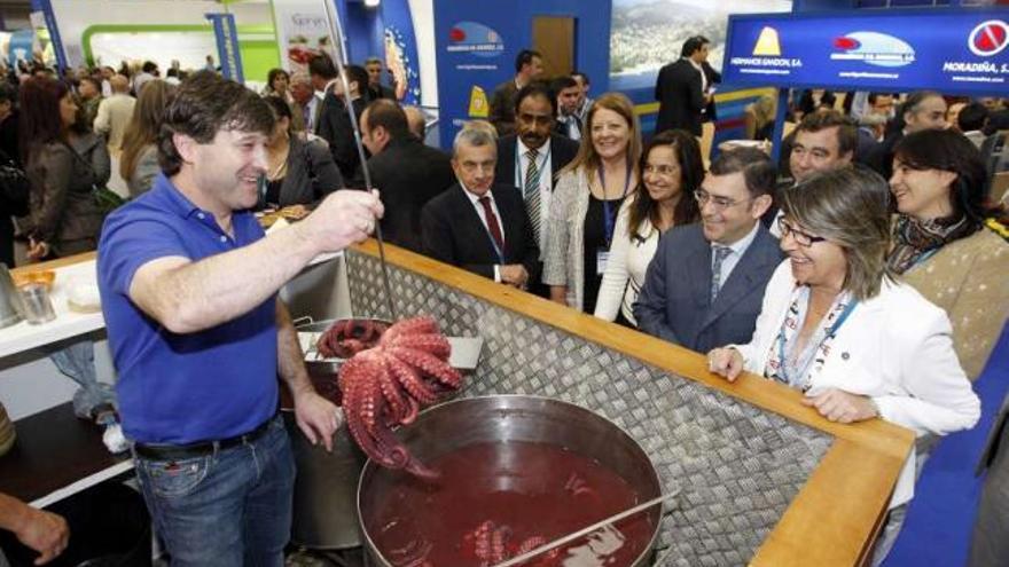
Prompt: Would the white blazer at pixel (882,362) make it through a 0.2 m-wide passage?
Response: No

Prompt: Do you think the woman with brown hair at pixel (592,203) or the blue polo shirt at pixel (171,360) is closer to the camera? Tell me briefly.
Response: Going with the blue polo shirt.

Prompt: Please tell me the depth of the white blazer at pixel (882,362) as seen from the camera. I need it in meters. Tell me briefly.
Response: 1.62 m or so.

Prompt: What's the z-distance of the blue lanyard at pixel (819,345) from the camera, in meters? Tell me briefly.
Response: That's 1.68 m.

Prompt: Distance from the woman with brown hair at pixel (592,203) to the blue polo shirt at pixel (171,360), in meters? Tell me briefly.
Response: roughly 1.57 m

